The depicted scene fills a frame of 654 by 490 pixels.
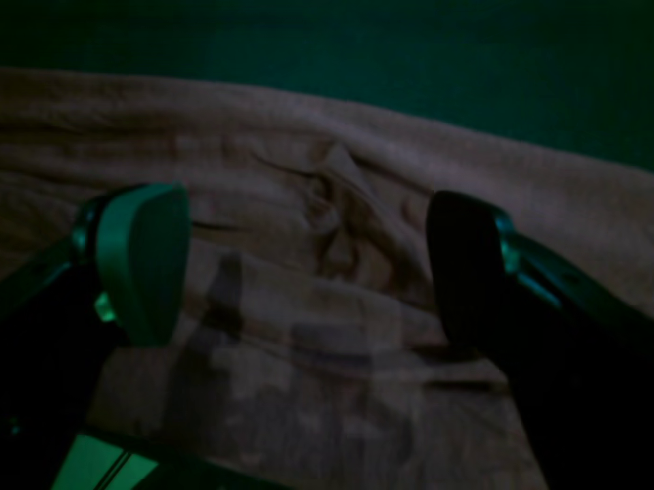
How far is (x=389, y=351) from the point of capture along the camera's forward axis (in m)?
0.18

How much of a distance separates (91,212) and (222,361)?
0.14 meters

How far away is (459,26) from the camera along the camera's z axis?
0.614 feet

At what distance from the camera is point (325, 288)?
18.6 cm

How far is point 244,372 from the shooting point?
0.19 m

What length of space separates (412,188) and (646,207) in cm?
10.0

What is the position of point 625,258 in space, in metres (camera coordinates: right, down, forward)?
(0.130, 0.006, 0.170)

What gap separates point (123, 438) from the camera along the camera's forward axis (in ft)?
0.65

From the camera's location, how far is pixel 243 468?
0.18 m

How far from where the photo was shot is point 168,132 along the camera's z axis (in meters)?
0.20

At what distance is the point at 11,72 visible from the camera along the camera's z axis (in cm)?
22.1

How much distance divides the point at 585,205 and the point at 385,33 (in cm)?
12.6

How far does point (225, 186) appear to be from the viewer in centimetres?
19.8

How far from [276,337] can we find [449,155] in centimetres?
12.2

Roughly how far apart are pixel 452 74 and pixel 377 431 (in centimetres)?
17.5

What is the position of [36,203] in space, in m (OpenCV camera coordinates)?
(-0.173, -0.025, 0.211)

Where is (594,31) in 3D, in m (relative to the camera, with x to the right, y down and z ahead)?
(0.123, -0.099, 0.179)

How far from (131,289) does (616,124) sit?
0.683 feet
